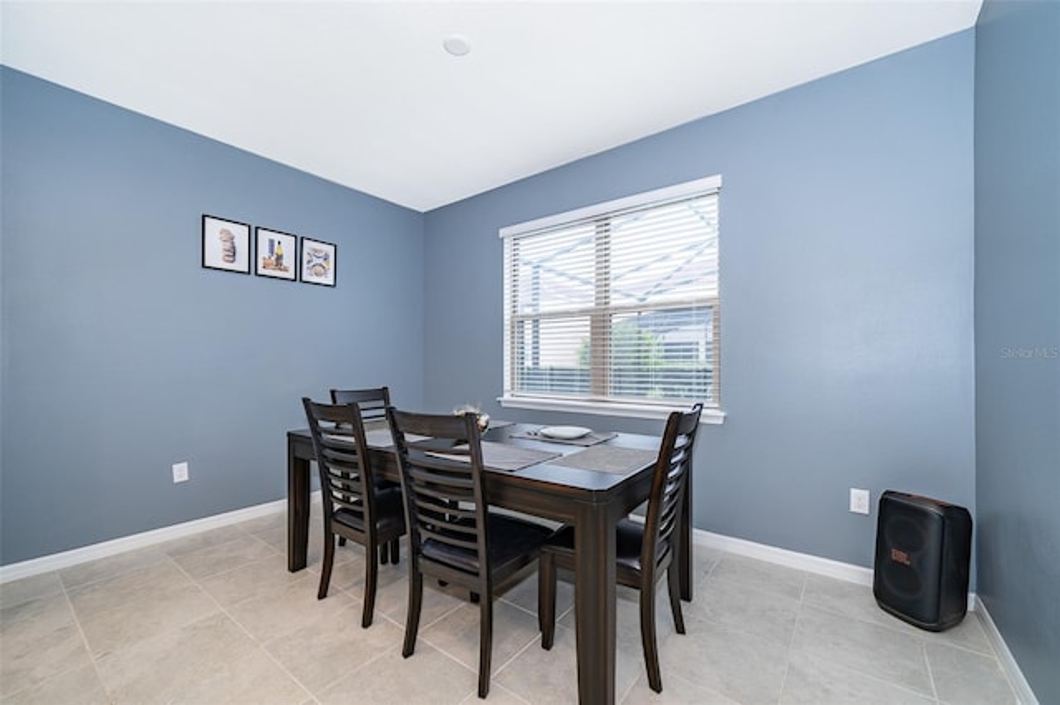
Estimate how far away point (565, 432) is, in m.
2.139
